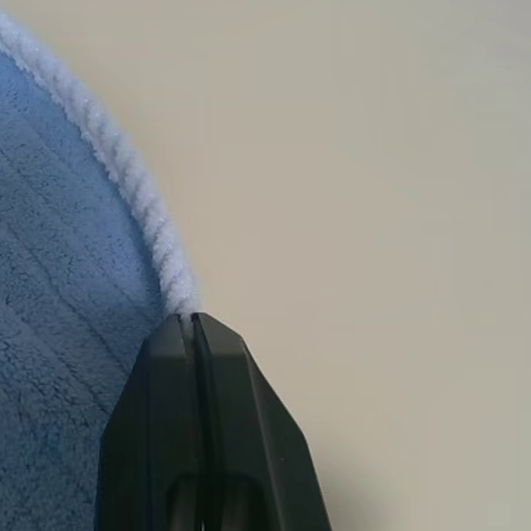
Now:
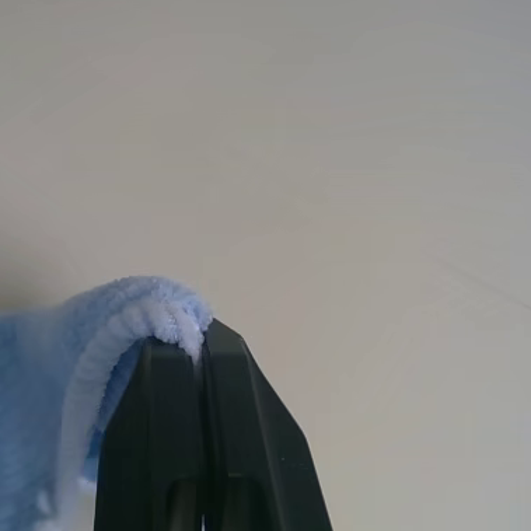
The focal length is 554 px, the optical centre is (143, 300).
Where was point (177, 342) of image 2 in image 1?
moved
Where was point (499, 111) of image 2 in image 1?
out of view
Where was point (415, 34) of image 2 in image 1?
out of view
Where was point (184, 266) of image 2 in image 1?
out of view
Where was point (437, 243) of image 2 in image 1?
out of view
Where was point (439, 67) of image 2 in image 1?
out of view
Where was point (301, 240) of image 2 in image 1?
out of view
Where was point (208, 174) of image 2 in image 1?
out of view
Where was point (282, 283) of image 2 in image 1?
out of view
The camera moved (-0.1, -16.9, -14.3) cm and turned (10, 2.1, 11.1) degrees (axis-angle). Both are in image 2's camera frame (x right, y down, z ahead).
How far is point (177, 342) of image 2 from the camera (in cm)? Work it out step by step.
Same point in image 1: it moved, so can't triangulate
Estimated depth: about 11.3 cm
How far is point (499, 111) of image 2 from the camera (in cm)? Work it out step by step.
Same point in image 1: out of view, so can't triangulate
Estimated depth: about 32.9 cm
